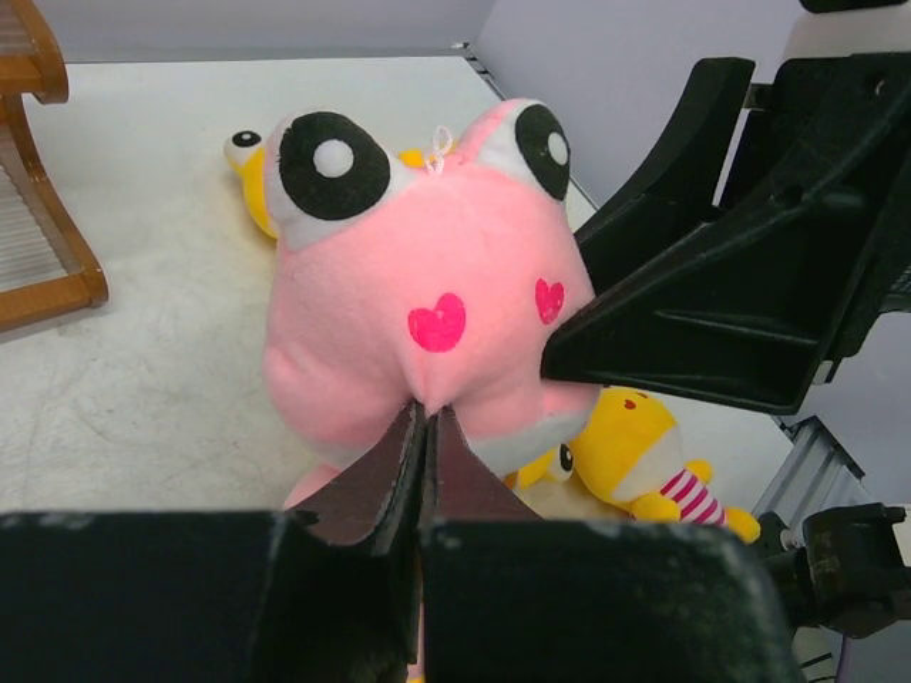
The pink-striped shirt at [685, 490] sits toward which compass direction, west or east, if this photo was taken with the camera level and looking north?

East

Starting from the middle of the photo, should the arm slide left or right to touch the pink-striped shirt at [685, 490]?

Right

